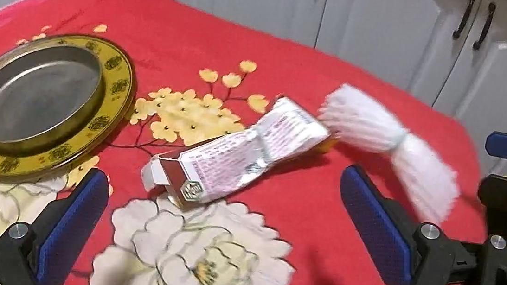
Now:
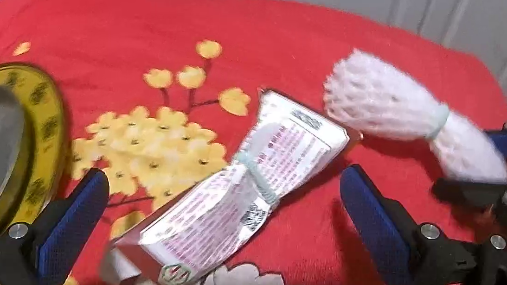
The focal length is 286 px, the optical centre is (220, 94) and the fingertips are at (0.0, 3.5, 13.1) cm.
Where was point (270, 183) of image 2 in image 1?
[270, 150]
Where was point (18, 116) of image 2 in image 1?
[93, 73]
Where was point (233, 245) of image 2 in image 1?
[235, 184]
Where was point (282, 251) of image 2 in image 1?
[267, 200]
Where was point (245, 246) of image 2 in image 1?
[243, 190]
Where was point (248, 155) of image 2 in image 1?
[260, 127]
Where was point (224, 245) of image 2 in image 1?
[230, 181]
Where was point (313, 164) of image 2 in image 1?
[300, 143]
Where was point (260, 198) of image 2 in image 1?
[261, 159]
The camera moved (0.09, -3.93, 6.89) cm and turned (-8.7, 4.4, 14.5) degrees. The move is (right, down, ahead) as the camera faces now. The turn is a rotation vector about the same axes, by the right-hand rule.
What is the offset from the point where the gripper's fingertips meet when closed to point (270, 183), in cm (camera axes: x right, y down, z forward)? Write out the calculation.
Same point in image 1: (270, 150)
Lens distortion: small
With the camera's turn undone = (270, 150) rotated by (8.7, -4.4, -14.5) degrees = (254, 95)
Shift in y = 95 − 183 = -88 px
Pixels from centre = 95 − 94 = 1 px
Depth = (focal length × move down − pixels from centre × move ahead) / shift = (286 × (-3.93) − 1 × 6.89) / (-88) = (-1123.98 − 6.89) / (-88) = -1130.87 / (-88) = 12.9 cm
Right of the camera ≈ 2.3 cm
Down from the camera ≈ 4.2 cm
From the fingertips = (right, down, depth) − fingertips = (2.3, 4.2, 12.9) − (0.0, 3.5, 13.1) = (2.3, 0.7, -0.2) cm
Between the fingers? maybe
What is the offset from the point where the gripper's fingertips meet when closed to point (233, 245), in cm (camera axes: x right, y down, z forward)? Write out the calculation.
Same point in image 1: (235, 184)
Lens distortion: too large to triangulate
Depth by eye ≈ 11.4 cm
Right of the camera ≈ 0.6 cm
Down from the camera ≈ 6.7 cm
From the fingertips = (right, down, depth) − fingertips = (0.6, 6.7, 11.4) − (0.0, 3.5, 13.1) = (0.6, 3.2, -1.7) cm
Between the fingers? no
